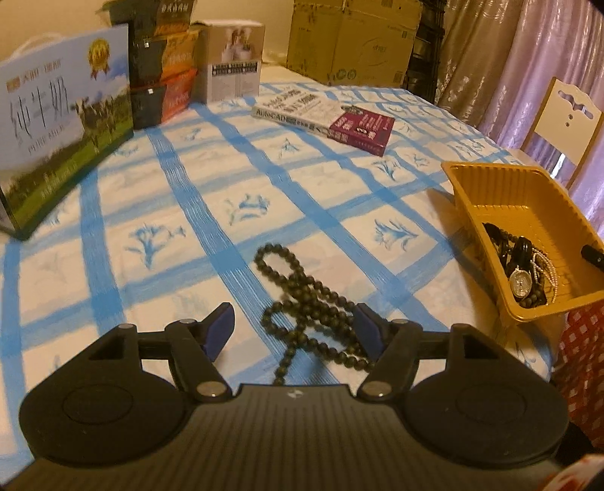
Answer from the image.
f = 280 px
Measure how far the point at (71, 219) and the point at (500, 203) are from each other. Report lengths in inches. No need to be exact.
roughly 24 inches
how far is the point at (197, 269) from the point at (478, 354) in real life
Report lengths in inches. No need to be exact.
roughly 9 inches
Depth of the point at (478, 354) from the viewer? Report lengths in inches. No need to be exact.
roughly 3 inches
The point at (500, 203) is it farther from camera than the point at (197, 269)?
yes
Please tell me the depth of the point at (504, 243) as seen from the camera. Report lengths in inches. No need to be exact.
roughly 11 inches
